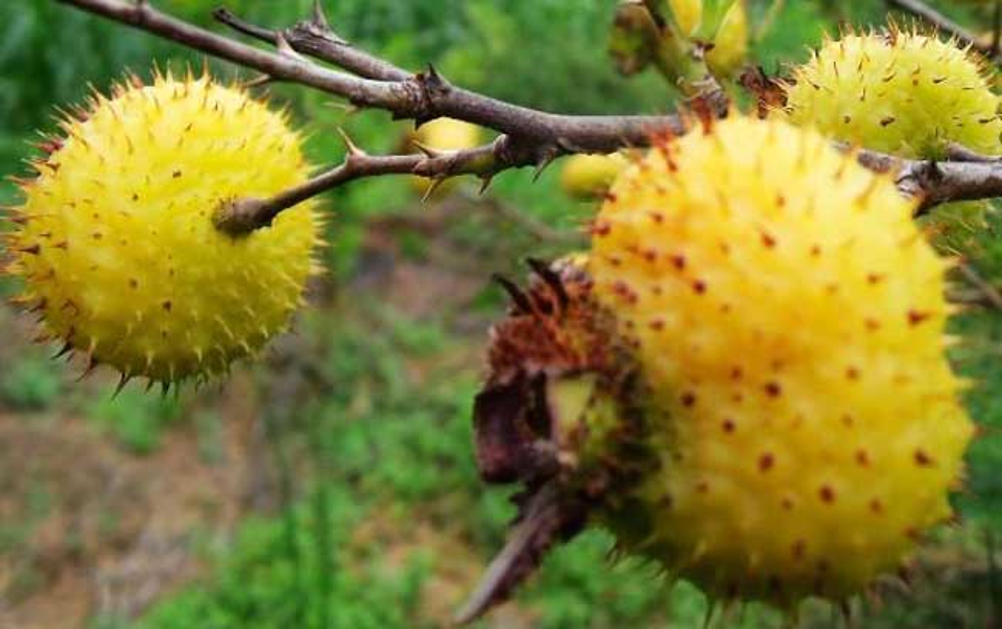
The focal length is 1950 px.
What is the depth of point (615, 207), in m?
0.158
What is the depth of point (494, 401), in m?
0.153
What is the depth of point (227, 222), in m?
0.193
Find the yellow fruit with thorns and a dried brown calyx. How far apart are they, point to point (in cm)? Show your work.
Yellow fruit with thorns: at (736, 372), depth ≈ 14.6 cm
Dried brown calyx: at (552, 420), depth ≈ 14.9 cm
Gap in the image plane ≈ 1.4 cm
Depth gap = 14.9 − 14.6 = 0.3 cm
Distance = √(gap in the image plane² + depth gap²) = √(1.4² + 0.3²) = 1.4 cm
